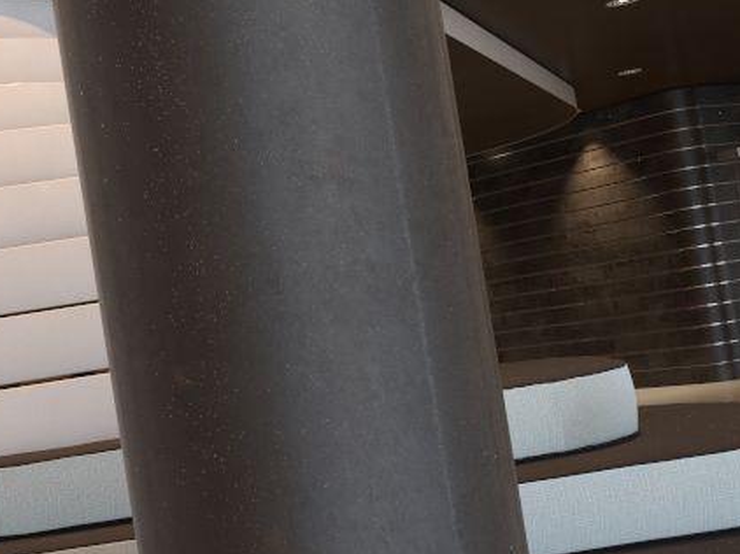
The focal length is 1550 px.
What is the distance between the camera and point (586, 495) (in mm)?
3186

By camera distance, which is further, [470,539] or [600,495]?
[600,495]

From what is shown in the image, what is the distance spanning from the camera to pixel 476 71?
984 centimetres

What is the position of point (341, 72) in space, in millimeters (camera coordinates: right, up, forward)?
(-26, 179, 1355)

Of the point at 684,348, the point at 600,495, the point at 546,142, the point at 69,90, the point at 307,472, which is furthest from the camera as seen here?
the point at 546,142

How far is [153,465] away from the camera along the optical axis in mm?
1395

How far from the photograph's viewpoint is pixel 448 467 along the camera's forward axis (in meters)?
1.37

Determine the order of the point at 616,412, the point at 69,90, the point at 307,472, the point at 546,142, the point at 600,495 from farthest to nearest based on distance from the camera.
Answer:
the point at 546,142, the point at 616,412, the point at 600,495, the point at 69,90, the point at 307,472

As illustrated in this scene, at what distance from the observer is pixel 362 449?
1.33 meters

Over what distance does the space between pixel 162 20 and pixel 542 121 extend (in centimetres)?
1236

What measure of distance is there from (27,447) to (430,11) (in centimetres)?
258

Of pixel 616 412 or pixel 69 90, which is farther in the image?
pixel 616 412

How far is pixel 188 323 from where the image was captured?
1352mm

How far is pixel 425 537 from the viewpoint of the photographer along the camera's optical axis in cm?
135

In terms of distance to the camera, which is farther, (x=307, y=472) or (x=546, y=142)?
(x=546, y=142)

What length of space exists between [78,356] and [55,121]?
3.50 ft

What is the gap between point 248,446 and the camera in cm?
134

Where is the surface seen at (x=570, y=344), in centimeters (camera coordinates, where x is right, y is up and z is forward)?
(199, -67, 1544)

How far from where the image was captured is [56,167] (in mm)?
4411

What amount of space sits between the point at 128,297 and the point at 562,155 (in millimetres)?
14059

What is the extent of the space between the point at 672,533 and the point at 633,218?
38.3ft

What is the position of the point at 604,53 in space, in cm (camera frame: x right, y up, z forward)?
(169, 162, 1127)

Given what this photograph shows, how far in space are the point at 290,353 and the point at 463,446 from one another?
0.60 ft
